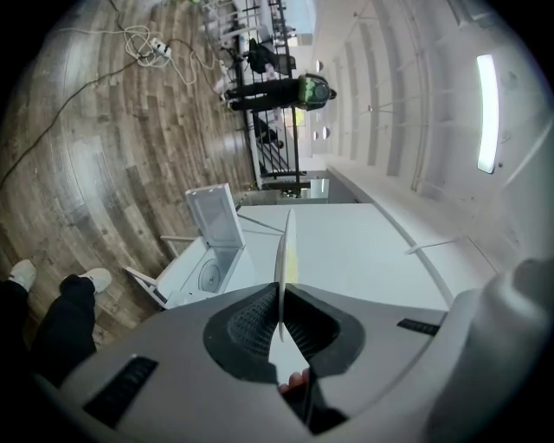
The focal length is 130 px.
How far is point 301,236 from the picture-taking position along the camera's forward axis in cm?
123.1

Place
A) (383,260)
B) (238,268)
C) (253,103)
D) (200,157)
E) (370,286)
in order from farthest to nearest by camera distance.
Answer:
(253,103) > (200,157) > (383,260) > (370,286) > (238,268)

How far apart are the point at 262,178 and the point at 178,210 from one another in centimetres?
209.9

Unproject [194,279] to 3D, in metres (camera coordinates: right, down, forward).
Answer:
(-0.421, 0.294, 0.558)

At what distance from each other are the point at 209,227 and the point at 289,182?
2.253 m

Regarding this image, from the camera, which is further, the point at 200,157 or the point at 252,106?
the point at 252,106

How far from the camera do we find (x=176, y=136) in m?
0.804

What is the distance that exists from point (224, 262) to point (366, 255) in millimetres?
1083

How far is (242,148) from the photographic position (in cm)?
209.3

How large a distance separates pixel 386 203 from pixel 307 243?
54.00 inches

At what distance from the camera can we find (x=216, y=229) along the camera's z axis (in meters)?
0.647

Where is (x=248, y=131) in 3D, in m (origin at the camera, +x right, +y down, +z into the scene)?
(-0.560, -1.702, 2.168)

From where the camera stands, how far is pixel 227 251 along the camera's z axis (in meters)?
0.707

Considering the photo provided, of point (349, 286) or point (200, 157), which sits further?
point (200, 157)

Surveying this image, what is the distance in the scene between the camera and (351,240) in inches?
43.66

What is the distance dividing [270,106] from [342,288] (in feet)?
6.736

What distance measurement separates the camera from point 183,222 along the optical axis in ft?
3.195

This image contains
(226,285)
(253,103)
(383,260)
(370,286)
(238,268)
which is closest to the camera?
(226,285)

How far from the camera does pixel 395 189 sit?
1.932 m

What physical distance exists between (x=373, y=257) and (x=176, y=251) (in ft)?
5.042

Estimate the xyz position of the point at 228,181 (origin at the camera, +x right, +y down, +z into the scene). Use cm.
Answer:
(-68.6, -54.7, 171.1)

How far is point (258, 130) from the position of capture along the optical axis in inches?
88.81
